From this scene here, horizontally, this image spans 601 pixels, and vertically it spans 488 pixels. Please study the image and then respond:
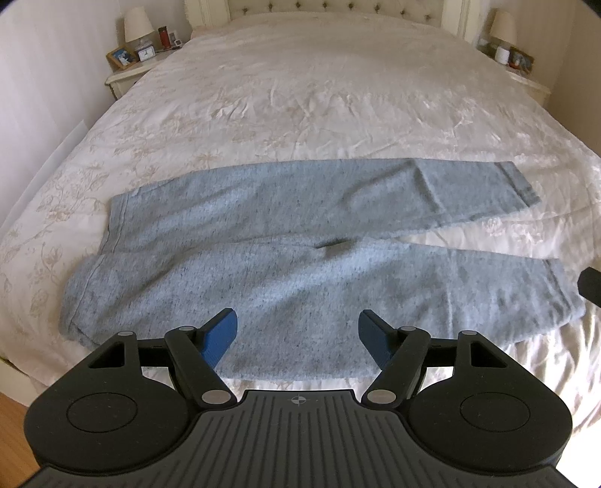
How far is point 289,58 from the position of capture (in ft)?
2.832

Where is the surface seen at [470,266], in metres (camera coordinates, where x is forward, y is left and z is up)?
(0.379, -0.269, -0.022)

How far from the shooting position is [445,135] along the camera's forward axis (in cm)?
57.2

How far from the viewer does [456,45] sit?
3.428 feet

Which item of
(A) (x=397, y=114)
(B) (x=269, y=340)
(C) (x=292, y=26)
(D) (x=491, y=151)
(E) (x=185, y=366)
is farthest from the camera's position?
(C) (x=292, y=26)

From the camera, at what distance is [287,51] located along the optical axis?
2.986ft

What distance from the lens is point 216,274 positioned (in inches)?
14.20

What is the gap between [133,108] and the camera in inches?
28.02

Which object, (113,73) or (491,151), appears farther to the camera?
(113,73)

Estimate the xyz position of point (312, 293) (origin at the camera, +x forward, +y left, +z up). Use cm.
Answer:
(36.6, -1.8, -5.5)

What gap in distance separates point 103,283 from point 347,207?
0.411 meters

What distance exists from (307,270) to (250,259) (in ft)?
0.251

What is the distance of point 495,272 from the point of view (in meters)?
0.370

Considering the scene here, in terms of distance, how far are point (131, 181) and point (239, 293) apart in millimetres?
392

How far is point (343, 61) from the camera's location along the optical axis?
2.778 ft

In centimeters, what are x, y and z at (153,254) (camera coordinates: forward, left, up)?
(39.4, 22.7, -0.3)

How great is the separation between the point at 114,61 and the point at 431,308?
6.710 ft

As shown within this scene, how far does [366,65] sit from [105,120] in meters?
0.927

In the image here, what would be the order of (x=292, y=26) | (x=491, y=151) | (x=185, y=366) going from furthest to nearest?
(x=292, y=26) → (x=491, y=151) → (x=185, y=366)

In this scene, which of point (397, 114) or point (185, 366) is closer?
point (185, 366)

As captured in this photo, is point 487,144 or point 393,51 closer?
point 487,144

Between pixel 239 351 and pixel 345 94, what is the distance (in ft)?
2.281

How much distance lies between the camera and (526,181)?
0.463 metres
